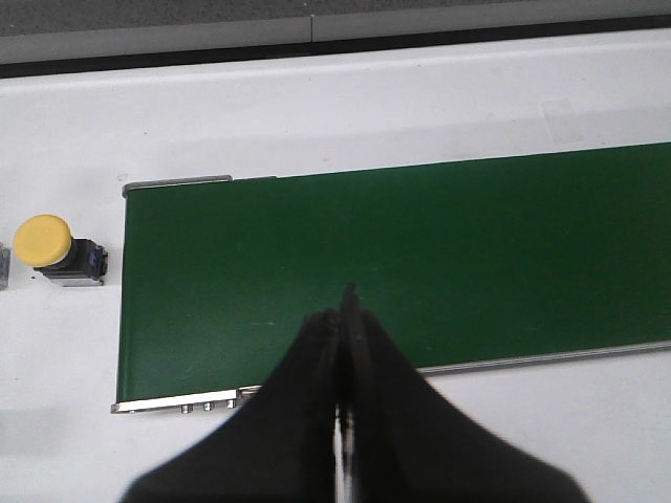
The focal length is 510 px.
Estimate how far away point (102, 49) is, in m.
0.48
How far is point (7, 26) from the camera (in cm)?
42.9
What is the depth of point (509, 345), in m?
0.34
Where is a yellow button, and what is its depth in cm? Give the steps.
Pixel: (43, 240)
Edges: (14, 241), (70, 241)
Size in the image = 70 - 14 = 56 px
Actual size: about 3.7 cm
Distance = focal length * actual size / size in the image = 510 * 3.7 / 56 = 33.7 cm
